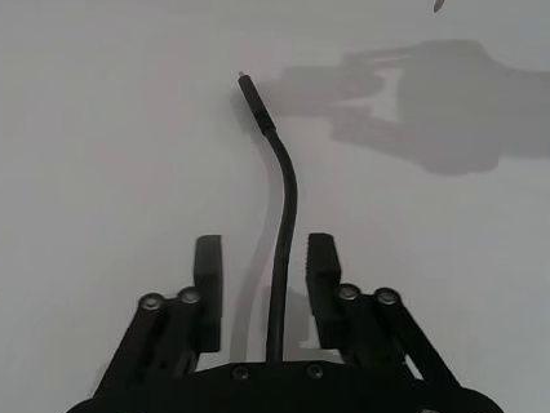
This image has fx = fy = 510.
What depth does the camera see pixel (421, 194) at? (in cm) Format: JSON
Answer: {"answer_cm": 20.8}
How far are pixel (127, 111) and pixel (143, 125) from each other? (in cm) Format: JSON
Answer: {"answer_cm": 1.5}
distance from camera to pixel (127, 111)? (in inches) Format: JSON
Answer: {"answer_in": 9.8}
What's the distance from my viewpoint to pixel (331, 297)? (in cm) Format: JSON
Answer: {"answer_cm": 14.9}
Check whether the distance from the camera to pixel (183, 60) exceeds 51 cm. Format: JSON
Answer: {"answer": false}
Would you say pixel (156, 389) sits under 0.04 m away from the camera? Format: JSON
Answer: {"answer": false}
